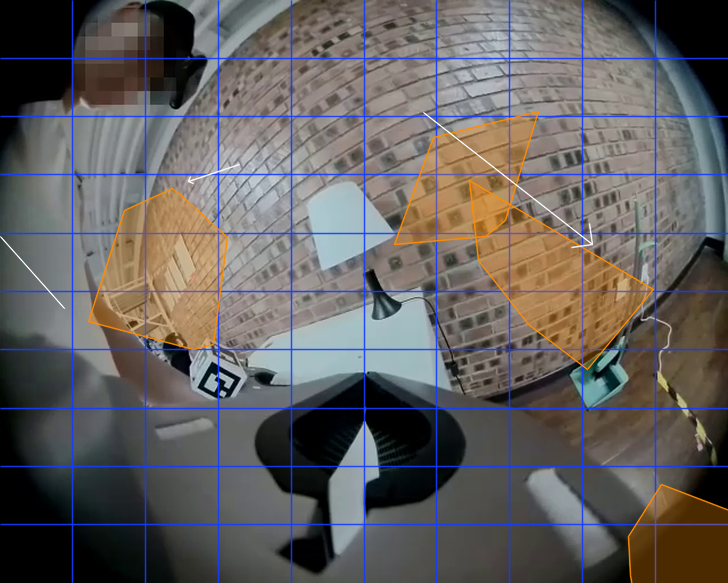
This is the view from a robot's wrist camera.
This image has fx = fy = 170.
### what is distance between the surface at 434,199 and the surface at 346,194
275 millimeters

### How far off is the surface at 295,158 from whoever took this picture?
501 millimeters

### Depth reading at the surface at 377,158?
450 millimeters

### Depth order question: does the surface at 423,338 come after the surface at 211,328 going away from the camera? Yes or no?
No

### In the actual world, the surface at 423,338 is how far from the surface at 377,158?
519 millimeters

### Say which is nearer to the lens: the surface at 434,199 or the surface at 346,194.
The surface at 346,194

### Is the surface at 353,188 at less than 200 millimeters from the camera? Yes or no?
No

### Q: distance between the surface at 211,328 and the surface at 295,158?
1350 millimeters

